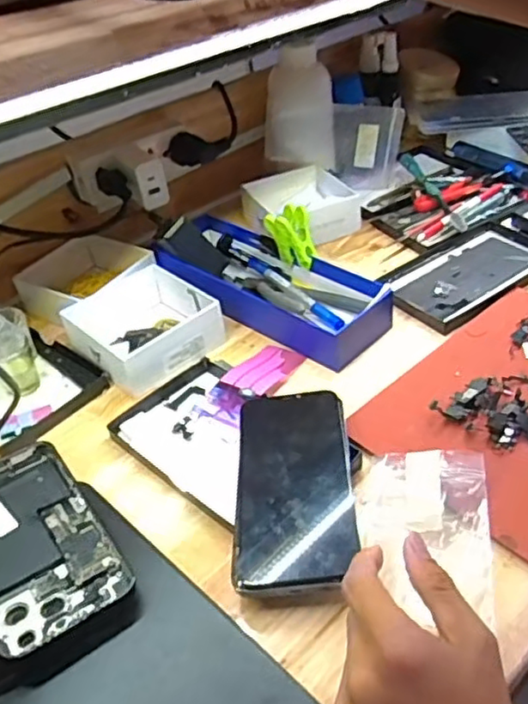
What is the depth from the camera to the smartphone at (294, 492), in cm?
45.4
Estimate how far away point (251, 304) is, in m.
0.607
